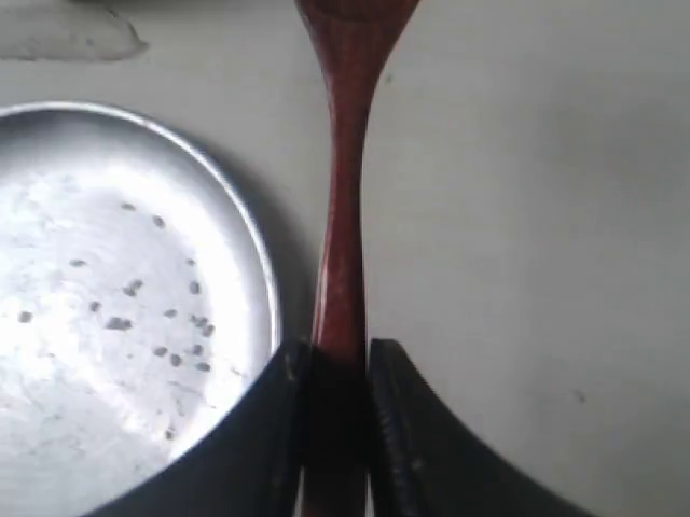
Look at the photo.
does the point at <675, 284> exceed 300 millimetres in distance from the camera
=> nope
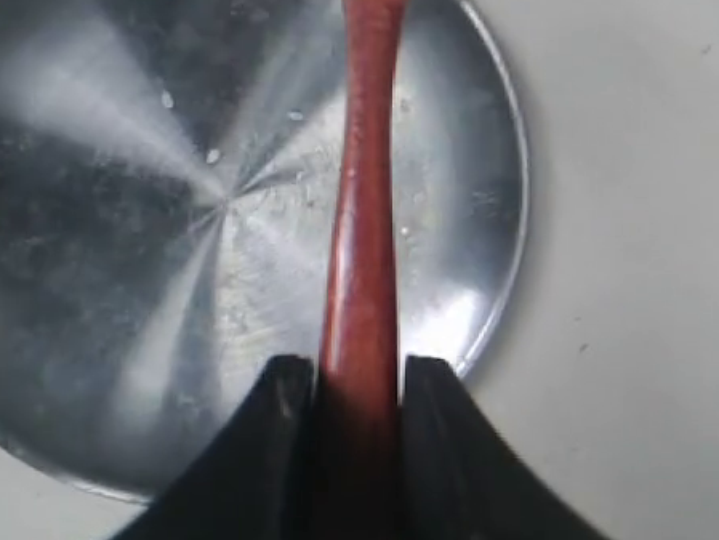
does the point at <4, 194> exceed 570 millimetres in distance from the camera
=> nope
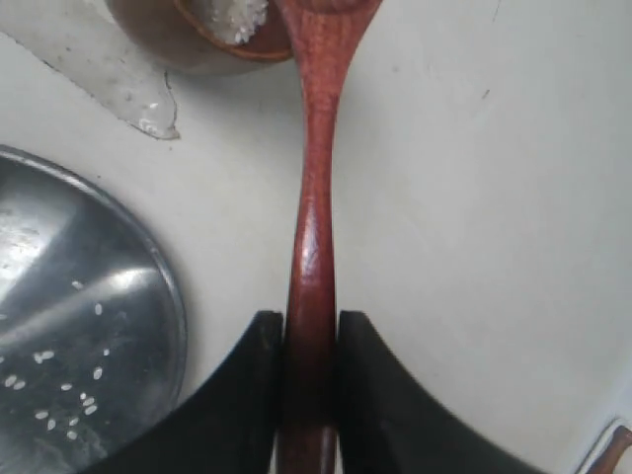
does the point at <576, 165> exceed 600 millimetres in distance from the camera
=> nope
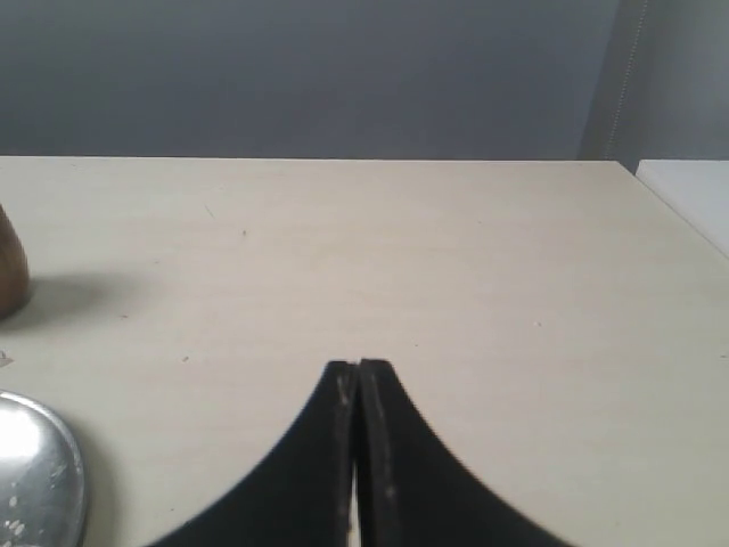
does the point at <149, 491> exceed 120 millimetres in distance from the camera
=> yep
